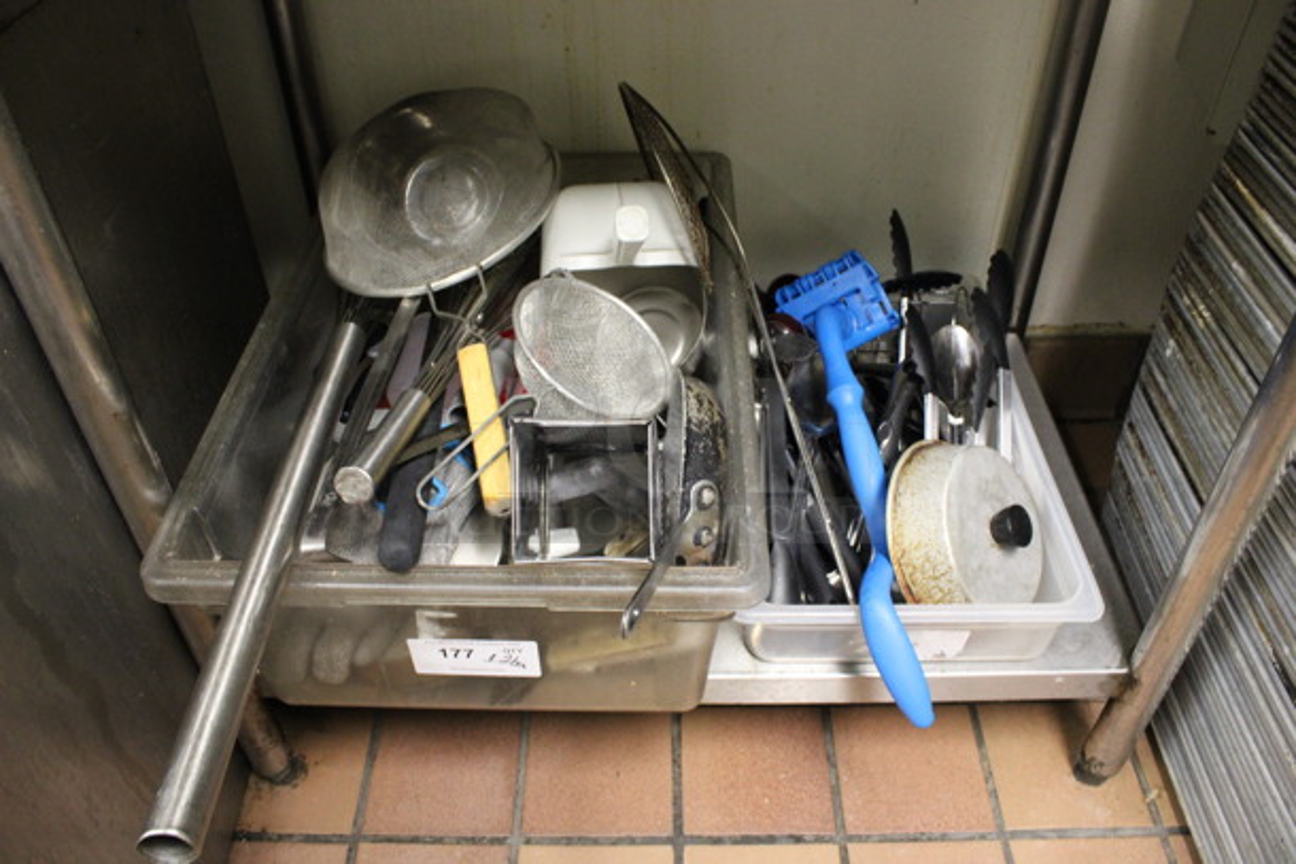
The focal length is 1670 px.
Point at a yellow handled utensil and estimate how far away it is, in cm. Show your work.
Location: (485, 427)
Edges: (472, 344), (500, 514)
Apparent span = √((500 - 472)² + (514 - 344)²) = 172 px
Real span ≈ 13.2 cm
Distance = focal length · real span / apparent span = 1670 · 13.2 / 172 = 128.2 cm
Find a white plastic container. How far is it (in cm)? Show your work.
Location: (952, 623)
Edges: (757, 657), (1080, 546)
Apparent span = √((1080 - 757)² + (657 - 546)²) = 342 px
Real span ≈ 28.1 cm
Distance = focal length · real span / apparent span = 1670 · 28.1 / 342 = 137.2 cm
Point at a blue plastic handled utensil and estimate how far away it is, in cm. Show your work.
Location: (842, 332)
Edges: (829, 264), (914, 722)
Apparent span = √((914 - 829)² + (722 - 264)²) = 466 px
Real span ≈ 39.2 cm
Distance = focal length · real span / apparent span = 1670 · 39.2 / 466 = 140.5 cm
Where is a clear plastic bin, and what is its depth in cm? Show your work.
Location: (457, 603)
Edges: (164, 527), (768, 578)
Apparent span = √((768 - 164)² + (578 - 527)²) = 606 px
Real span ≈ 47.3 cm
Distance = focal length · real span / apparent span = 1670 · 47.3 / 606 = 130.3 cm
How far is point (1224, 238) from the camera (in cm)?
131.8
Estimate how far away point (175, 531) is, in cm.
124.8
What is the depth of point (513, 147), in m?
1.447
